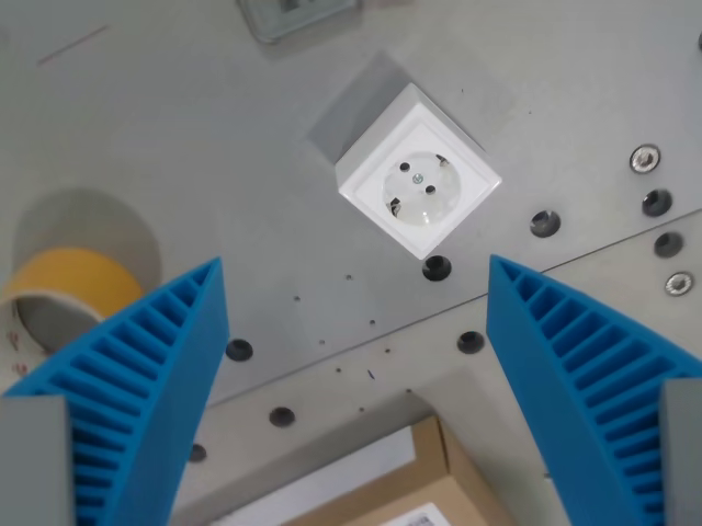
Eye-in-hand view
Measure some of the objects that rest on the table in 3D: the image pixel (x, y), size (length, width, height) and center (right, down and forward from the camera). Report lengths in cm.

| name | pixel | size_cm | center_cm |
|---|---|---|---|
| white power socket | [414, 172] | [6.3, 6.3, 5.2] | [3.4, -5.3, 35.9] |

